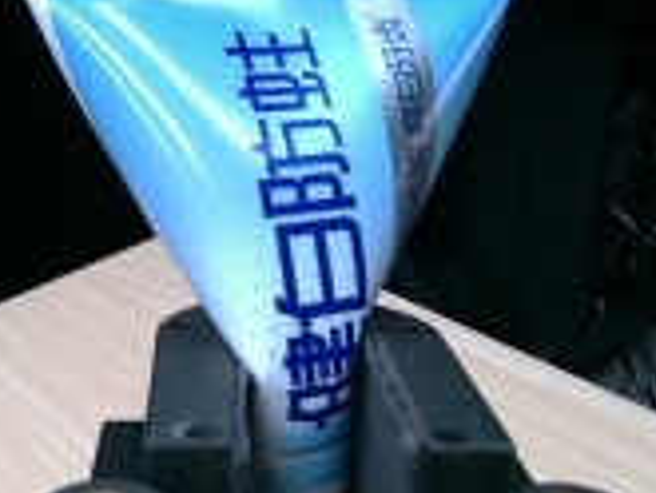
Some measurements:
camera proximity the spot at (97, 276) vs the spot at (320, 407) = spot at (320, 407)
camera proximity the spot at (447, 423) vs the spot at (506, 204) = spot at (447, 423)
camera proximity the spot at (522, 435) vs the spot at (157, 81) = spot at (157, 81)
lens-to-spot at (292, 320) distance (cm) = 9
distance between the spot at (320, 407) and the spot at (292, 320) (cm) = 1
